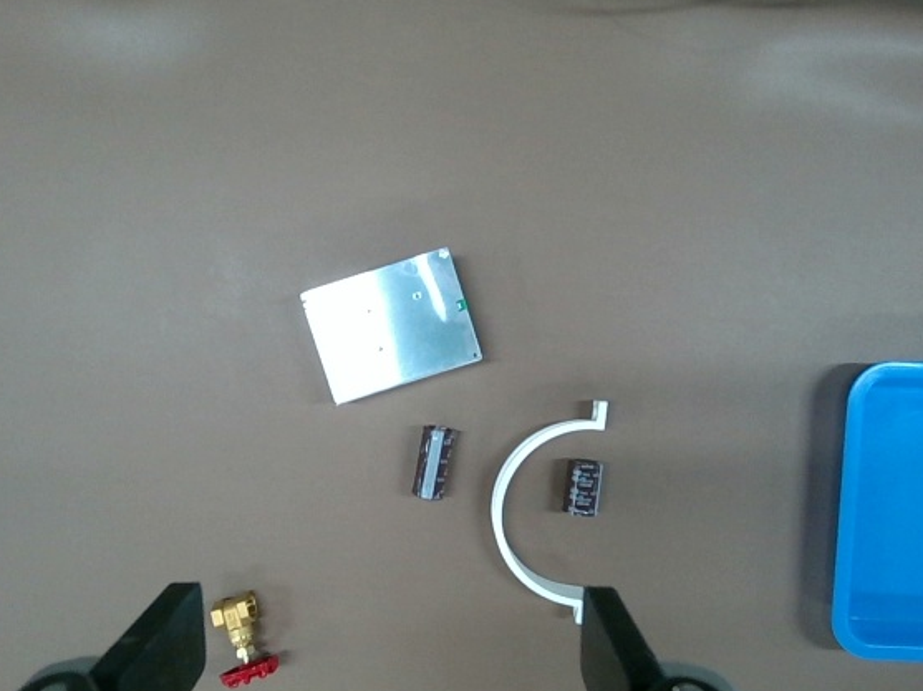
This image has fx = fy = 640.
[request] To put the white curved bracket where the silver metal plate near (391, 325) is, should it go right or left in the photo?
[a] right
[b] left
[reply] [b] left
[request] To head to the silver metal plate near (391, 325), should the white curved bracket move down or up in the image?
[a] up
[b] down
[reply] [a] up
